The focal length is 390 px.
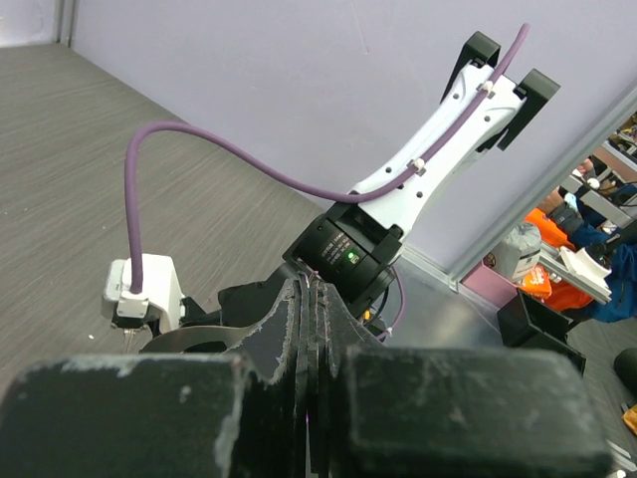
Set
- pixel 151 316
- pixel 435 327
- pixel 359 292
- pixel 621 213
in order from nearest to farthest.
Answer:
pixel 151 316 < pixel 359 292 < pixel 435 327 < pixel 621 213

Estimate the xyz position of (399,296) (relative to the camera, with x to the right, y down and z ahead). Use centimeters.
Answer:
(15.4, 10.6, 75.3)

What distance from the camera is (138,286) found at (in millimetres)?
266

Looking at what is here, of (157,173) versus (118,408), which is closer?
(118,408)

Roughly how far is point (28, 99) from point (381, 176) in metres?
0.647

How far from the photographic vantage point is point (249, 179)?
0.793 meters

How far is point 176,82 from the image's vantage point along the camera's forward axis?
831mm

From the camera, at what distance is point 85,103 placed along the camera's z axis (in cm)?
71.3

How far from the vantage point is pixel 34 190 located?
1.698 ft

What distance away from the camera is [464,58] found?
360 millimetres

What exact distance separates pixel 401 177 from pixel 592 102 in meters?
0.558

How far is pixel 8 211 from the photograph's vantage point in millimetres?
476

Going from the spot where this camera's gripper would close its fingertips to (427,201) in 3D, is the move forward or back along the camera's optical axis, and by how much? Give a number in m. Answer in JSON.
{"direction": "forward", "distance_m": 0.188}

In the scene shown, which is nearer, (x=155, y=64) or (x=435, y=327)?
(x=435, y=327)

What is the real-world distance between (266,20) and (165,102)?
0.961 ft

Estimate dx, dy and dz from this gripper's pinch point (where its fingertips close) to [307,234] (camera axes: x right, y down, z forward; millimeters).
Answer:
(-7, -24, 177)

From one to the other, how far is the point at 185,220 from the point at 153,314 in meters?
0.365

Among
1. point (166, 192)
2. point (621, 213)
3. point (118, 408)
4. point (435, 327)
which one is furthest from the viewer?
point (621, 213)

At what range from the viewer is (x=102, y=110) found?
721 millimetres

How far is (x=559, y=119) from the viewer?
0.691 metres

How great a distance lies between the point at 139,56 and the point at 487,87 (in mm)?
760

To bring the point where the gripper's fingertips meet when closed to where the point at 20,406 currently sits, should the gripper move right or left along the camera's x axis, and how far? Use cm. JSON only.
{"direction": "left", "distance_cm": 2.1}

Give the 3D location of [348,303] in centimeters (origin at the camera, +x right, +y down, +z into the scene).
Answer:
(2.4, 5.1, 32.0)

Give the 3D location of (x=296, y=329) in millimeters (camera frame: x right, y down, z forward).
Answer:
(-6, 22, 98)

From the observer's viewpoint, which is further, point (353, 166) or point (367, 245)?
point (353, 166)

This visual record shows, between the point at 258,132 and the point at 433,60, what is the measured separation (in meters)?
0.381

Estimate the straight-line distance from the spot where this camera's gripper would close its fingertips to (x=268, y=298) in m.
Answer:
0.108
